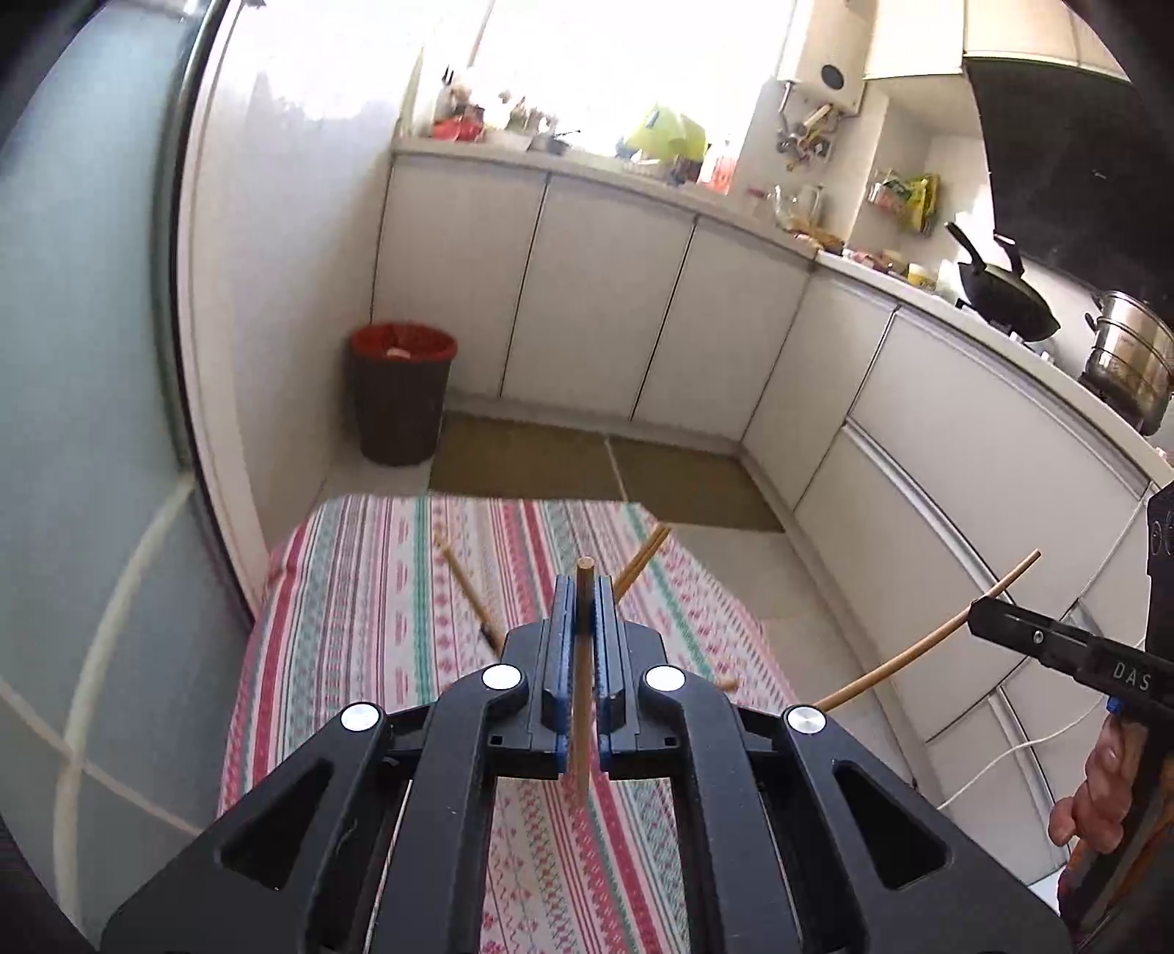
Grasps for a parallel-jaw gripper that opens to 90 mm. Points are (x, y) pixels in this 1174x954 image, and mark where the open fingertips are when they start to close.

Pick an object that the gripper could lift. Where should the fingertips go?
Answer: [[627, 551], [657, 575]]

